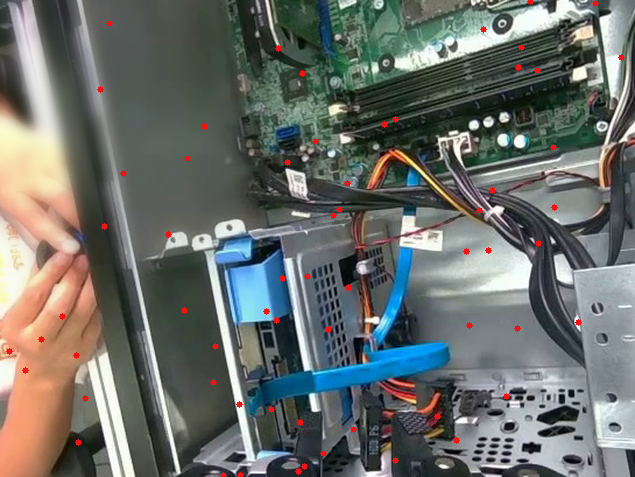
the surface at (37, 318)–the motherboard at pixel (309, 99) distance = 13.0 in
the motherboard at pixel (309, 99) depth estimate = 13.5 in
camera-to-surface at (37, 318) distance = 17.3 in
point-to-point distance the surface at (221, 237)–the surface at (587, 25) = 8.8 in
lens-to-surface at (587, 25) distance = 9.7 in
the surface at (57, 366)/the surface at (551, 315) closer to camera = The surface at (551, 315)
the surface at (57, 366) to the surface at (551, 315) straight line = 19.5 in
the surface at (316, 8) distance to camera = 12.5 in
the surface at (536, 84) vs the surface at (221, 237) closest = The surface at (221, 237)
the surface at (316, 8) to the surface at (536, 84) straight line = 6.1 in
